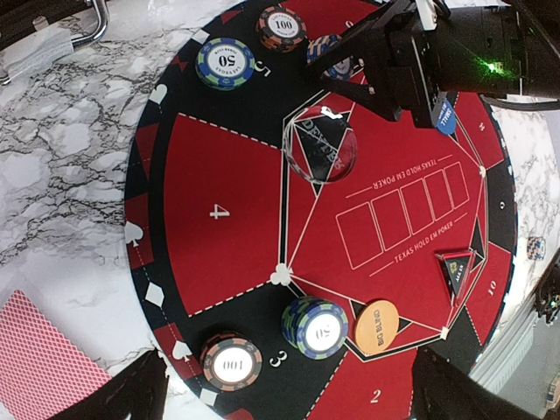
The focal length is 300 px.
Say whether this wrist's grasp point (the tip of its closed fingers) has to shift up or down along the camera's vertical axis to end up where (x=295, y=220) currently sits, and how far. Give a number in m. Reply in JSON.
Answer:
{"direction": "up", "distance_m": 0.049}

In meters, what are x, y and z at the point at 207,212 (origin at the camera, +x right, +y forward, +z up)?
(-0.051, 0.189, 0.002)

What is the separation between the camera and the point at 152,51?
0.586 ft

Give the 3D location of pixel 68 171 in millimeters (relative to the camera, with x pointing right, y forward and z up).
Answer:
(-141, 155, 29)

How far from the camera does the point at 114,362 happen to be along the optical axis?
15.9cm

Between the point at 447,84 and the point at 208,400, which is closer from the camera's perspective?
the point at 447,84

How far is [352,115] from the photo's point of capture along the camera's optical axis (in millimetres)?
238

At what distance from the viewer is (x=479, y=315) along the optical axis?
30.2 cm

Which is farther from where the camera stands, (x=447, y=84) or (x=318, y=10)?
(x=318, y=10)

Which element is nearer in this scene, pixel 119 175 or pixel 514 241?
pixel 119 175

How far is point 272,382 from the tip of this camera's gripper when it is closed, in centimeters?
12.9

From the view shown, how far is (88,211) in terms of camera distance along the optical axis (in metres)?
0.160

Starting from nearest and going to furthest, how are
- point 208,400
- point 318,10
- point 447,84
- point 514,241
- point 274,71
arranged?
point 447,84
point 208,400
point 274,71
point 318,10
point 514,241

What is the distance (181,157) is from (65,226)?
3.57 inches

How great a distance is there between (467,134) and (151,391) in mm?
385

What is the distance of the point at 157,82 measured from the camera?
0.585 ft

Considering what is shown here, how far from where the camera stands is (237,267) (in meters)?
0.194

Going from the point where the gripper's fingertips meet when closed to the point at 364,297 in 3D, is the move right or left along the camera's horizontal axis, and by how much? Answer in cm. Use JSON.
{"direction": "right", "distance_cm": 6.4}

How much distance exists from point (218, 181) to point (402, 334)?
0.213 m

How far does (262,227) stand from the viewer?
20.2 cm

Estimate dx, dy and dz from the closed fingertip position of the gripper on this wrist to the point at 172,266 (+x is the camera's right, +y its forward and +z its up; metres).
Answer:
(-0.073, 0.085, 0.021)

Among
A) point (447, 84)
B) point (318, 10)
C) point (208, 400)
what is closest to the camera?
point (447, 84)

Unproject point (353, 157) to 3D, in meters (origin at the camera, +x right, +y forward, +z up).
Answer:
(0.054, 0.228, 0.046)

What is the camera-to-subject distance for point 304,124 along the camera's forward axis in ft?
0.698

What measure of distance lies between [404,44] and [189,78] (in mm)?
143

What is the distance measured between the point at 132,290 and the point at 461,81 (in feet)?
0.795

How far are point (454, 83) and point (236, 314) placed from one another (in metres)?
0.206
